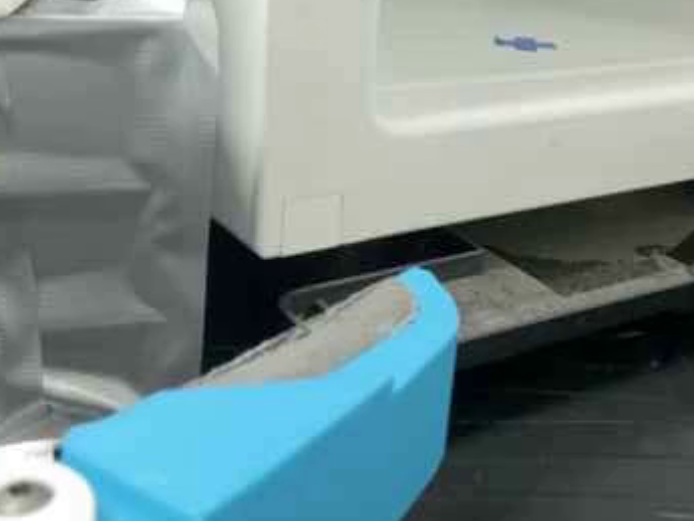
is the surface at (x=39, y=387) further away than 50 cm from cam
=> No
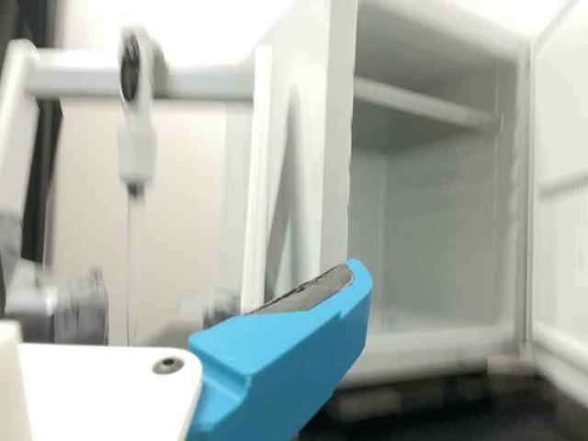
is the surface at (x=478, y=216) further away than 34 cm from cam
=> Yes
